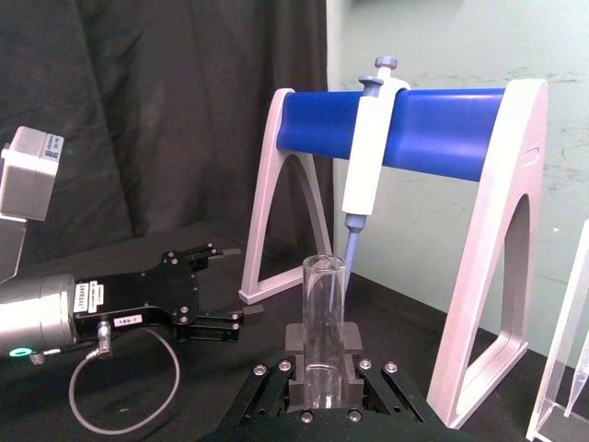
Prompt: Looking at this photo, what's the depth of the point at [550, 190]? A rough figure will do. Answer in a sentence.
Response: The depth at the point at [550, 190] is 60 centimetres.

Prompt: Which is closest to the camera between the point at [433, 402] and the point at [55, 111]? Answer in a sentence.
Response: For the point at [433, 402] versus the point at [55, 111], closer to the camera is the point at [433, 402].

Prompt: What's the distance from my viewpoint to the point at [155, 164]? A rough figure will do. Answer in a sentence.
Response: The point at [155, 164] has a depth from the camera of 69 centimetres.

